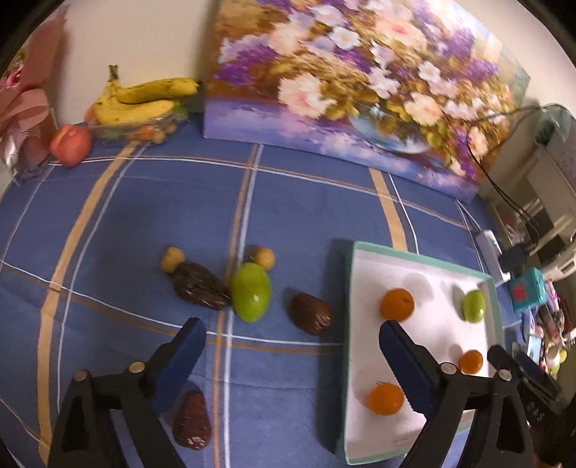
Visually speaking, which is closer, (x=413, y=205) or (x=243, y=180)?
(x=243, y=180)

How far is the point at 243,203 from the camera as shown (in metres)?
0.271

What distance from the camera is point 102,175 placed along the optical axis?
10.12 inches

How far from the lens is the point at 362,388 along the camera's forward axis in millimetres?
176

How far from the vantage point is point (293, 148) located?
1.171ft

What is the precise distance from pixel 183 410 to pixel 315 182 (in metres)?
0.311

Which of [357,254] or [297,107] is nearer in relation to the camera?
[357,254]

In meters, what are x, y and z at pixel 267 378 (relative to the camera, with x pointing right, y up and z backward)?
(-0.018, -0.127, -0.172)

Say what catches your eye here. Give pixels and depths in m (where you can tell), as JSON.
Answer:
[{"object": "tray", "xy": [352, 327]}, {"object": "green fruit", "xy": [250, 296], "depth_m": 0.183}, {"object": "peach", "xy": [70, 144]}]

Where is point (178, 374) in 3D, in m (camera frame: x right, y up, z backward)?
(-0.043, -0.054, -0.068)

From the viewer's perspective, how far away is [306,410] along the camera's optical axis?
0.160 meters

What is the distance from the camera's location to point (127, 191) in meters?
0.250

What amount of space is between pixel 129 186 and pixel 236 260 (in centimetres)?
19.3

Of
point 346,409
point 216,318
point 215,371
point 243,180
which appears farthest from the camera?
point 243,180

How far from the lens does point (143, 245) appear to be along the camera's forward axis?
0.215 metres

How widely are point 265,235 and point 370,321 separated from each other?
0.149 metres

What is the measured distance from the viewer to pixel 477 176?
0.361 m

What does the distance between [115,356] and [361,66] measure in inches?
18.35
